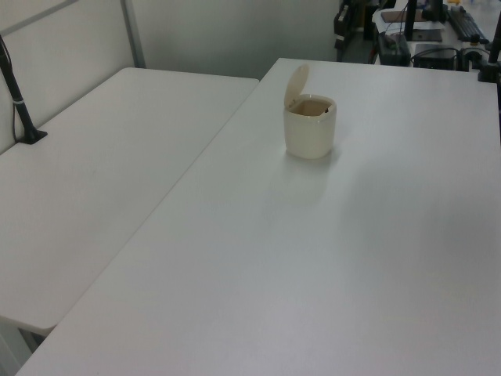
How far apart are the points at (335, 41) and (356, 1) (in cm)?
10.0
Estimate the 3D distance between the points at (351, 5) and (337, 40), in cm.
9.7
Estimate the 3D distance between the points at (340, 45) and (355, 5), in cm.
9.3
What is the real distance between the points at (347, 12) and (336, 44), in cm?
9.3
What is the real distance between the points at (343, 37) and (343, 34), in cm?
3.6
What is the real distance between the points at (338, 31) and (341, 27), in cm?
3.2
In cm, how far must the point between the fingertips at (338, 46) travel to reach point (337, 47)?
0.8
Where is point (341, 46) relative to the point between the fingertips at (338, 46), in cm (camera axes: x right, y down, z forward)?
0.5, 0.3, -1.2
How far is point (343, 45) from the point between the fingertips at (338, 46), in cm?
1.6
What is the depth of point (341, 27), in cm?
104.3
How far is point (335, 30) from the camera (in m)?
1.06
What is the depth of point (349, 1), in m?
1.01
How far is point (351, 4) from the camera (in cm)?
102.0
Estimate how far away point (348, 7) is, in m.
1.02
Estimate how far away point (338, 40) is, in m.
1.10
